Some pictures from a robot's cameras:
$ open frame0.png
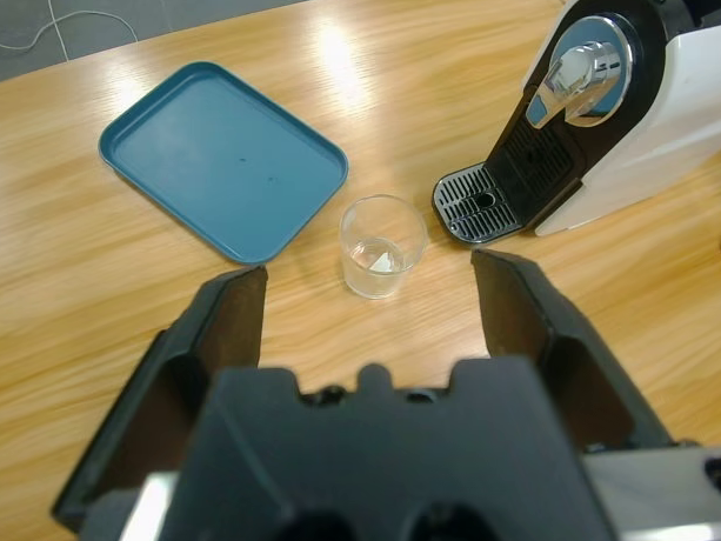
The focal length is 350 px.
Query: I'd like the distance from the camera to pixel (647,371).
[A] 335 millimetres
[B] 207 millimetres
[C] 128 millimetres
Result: [A] 335 millimetres
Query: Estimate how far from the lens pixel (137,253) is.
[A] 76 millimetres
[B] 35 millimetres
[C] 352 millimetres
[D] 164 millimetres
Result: [C] 352 millimetres
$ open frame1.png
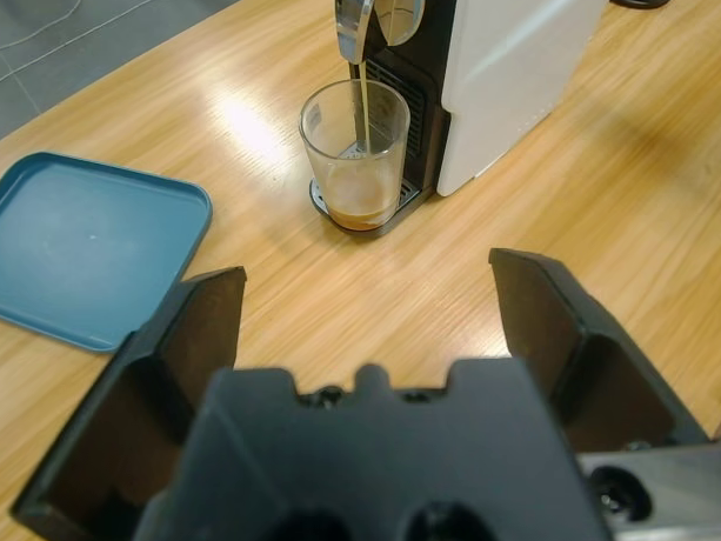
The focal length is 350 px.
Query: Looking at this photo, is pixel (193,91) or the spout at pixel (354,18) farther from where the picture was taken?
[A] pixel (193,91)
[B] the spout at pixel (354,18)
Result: [A] pixel (193,91)
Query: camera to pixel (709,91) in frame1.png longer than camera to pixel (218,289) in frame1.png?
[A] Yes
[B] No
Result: [A] Yes
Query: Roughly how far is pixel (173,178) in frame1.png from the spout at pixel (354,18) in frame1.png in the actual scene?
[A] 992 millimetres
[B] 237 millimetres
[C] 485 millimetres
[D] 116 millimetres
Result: [B] 237 millimetres
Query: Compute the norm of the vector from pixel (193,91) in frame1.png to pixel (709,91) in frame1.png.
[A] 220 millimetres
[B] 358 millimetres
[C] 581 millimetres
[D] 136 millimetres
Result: [C] 581 millimetres
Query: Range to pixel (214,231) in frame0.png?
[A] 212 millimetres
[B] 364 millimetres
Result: [B] 364 millimetres
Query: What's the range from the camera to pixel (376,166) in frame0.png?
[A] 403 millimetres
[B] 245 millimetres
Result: [A] 403 millimetres
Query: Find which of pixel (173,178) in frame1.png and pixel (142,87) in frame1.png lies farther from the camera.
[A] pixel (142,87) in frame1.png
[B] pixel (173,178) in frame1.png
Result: [A] pixel (142,87) in frame1.png
